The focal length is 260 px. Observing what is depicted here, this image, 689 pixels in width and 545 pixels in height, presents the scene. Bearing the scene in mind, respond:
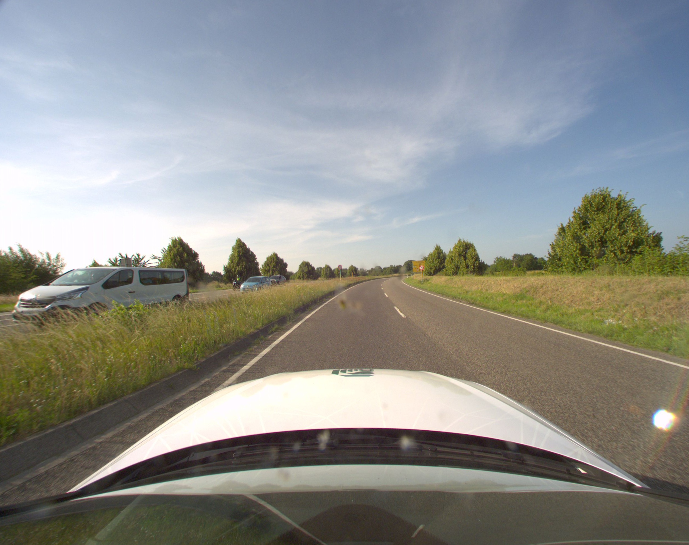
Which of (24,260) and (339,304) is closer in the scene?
(339,304)

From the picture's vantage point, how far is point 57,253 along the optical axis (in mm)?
36843

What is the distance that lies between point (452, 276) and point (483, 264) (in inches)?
188

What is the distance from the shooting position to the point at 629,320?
697 cm

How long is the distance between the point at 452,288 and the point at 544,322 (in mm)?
13710

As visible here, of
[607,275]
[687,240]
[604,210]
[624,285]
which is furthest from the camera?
[604,210]

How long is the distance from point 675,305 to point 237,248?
5542 centimetres

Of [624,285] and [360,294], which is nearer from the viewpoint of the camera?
[624,285]

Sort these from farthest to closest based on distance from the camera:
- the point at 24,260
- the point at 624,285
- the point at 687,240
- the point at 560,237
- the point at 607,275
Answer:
the point at 24,260 > the point at 560,237 > the point at 607,275 > the point at 687,240 > the point at 624,285

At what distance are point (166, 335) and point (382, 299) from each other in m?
12.8

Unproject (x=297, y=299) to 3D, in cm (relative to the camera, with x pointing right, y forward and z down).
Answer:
(-256, 1261, 137)

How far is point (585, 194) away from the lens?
16486mm

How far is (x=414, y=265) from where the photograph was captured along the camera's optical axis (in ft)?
172

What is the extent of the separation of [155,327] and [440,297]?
52.0 feet

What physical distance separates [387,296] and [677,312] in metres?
12.9

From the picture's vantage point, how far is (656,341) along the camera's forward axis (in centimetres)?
530

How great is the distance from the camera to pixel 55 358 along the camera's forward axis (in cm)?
298

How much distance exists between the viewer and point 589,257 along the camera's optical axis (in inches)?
594

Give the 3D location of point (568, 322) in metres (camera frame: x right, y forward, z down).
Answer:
(6.47, 7.60, 1.51)

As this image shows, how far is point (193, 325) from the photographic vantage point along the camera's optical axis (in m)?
6.15

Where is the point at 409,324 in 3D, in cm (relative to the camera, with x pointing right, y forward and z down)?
(185, 795, 162)

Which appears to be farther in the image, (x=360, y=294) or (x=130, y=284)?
(x=360, y=294)

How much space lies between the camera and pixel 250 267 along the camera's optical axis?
2042 inches
